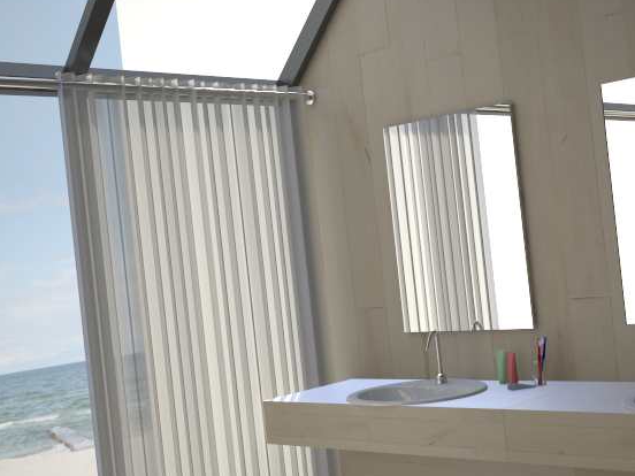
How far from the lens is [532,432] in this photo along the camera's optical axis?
3.25 metres

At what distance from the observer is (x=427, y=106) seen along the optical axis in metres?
4.16

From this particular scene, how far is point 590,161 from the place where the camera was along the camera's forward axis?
363 centimetres

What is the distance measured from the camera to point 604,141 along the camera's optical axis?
3.58 meters

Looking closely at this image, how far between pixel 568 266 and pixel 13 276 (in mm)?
11211

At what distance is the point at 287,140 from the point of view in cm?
452

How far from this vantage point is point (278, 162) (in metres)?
4.47

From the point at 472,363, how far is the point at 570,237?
70 centimetres

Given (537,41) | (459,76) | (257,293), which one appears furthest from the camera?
(257,293)

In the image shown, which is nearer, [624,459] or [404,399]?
[624,459]

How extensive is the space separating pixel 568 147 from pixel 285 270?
1.38m

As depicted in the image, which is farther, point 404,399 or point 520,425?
point 404,399

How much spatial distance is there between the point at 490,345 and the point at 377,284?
635 millimetres

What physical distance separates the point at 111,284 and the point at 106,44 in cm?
1123

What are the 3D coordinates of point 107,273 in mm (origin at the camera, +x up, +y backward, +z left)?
(-129, -3833, 770)

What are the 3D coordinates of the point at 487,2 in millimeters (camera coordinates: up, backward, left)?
(912, -3907, -658)

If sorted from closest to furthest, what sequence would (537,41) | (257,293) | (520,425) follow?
(520,425) → (537,41) → (257,293)

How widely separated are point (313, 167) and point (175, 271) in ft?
3.03

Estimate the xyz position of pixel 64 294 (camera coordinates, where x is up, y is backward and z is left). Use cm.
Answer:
(-77, -1405, 338)

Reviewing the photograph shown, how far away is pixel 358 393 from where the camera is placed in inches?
158

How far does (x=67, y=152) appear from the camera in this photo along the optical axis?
3.75 m

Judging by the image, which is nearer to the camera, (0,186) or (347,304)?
(347,304)

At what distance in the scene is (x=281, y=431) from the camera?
162 inches
